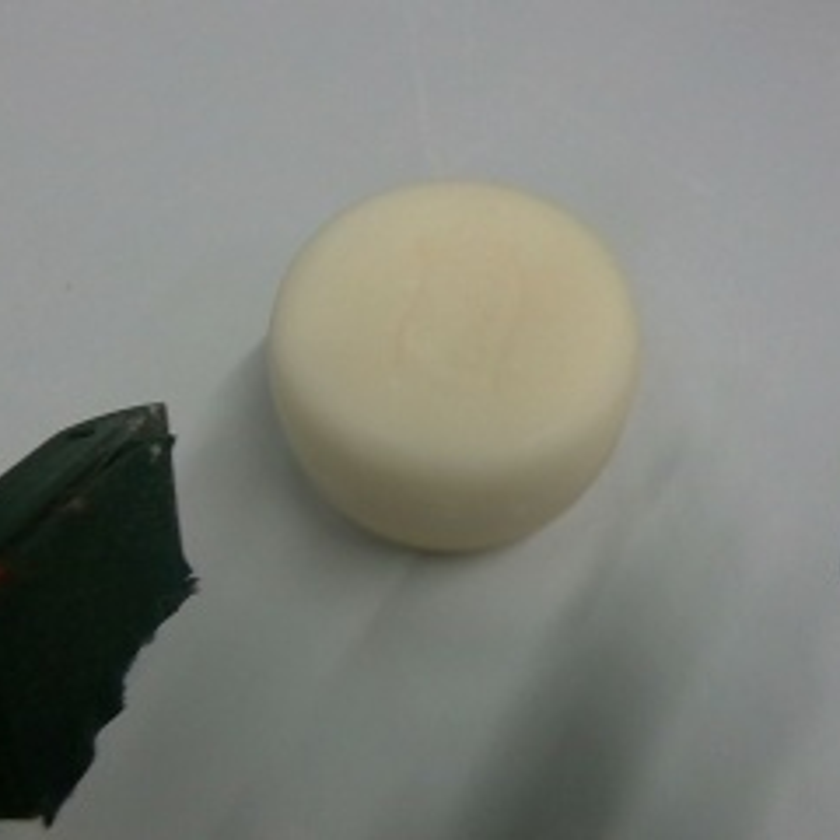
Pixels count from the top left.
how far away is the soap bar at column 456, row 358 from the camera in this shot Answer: 12 centimeters
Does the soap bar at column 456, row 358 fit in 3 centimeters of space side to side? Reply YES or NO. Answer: NO
